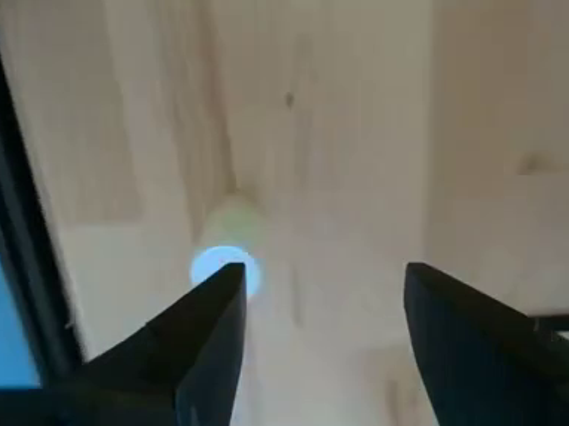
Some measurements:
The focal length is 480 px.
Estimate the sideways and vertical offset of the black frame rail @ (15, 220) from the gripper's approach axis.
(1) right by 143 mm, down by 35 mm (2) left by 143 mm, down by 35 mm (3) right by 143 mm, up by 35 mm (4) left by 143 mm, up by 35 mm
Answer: 2
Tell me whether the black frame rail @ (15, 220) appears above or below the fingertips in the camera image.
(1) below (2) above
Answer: 2
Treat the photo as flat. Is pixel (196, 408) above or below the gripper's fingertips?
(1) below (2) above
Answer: 1
